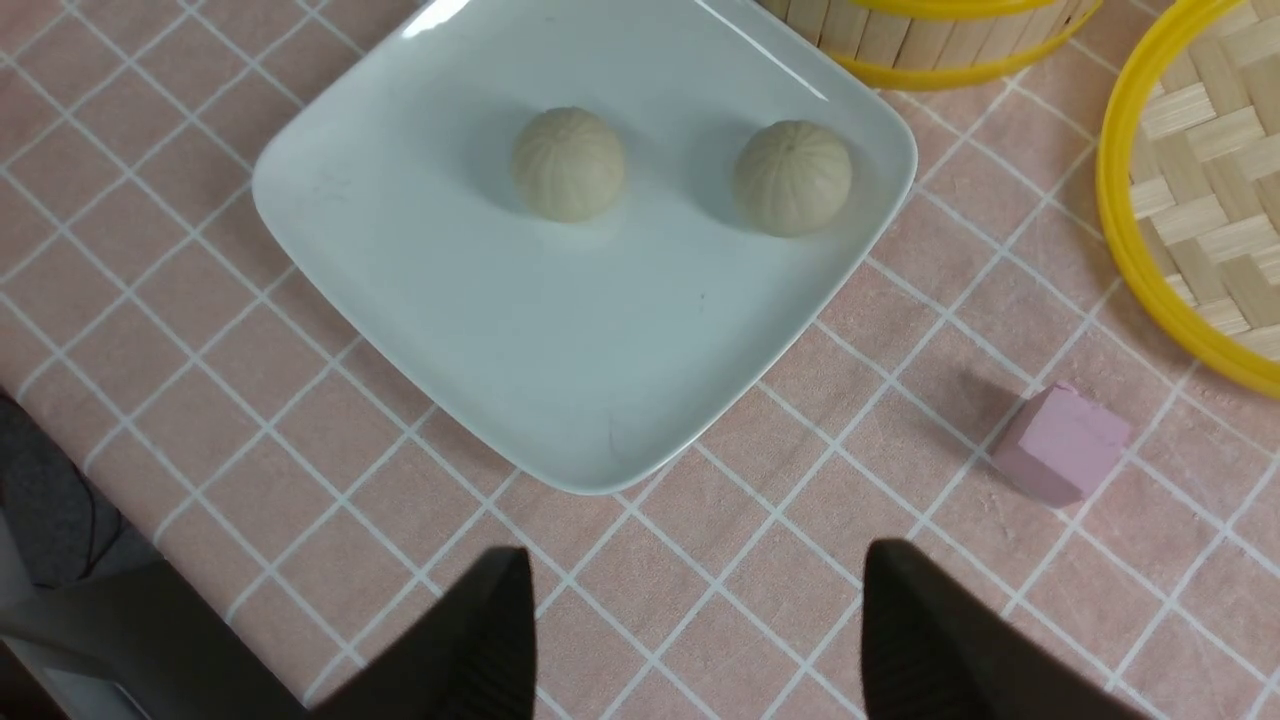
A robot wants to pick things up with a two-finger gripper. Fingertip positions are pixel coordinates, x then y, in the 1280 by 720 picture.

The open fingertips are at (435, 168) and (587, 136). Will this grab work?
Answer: No

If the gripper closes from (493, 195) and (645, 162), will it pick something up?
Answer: Yes

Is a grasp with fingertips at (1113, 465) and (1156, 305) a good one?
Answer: No

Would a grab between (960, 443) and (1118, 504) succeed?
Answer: Yes

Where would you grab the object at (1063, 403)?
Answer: [[988, 411], [1109, 490]]

